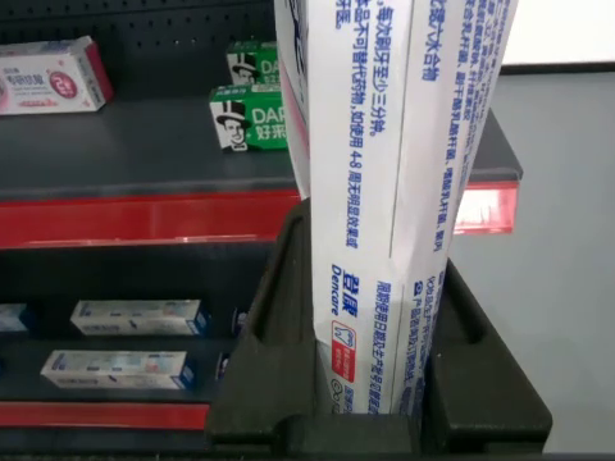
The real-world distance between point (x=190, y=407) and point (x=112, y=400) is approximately 0.127 meters.
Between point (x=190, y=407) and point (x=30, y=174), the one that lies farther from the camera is point (x=190, y=407).
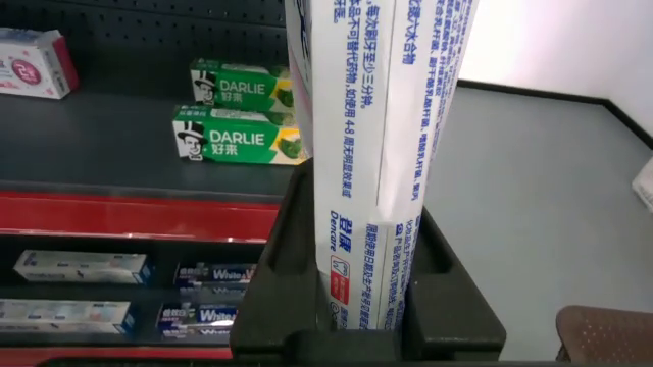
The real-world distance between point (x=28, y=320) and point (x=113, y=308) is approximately 0.129 meters.
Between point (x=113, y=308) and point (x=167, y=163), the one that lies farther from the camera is point (x=113, y=308).
